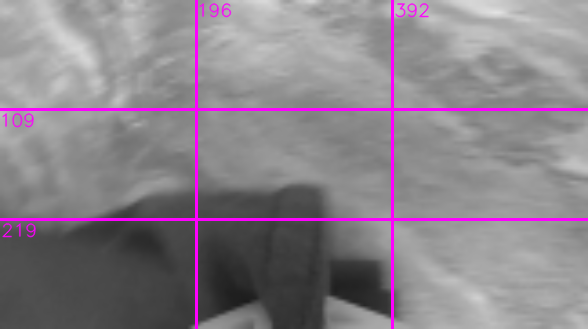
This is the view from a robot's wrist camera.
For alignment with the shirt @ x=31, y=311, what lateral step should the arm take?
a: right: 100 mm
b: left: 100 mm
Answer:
b: left: 100 mm
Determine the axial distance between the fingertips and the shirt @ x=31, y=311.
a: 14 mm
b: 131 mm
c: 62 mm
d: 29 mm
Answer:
c: 62 mm
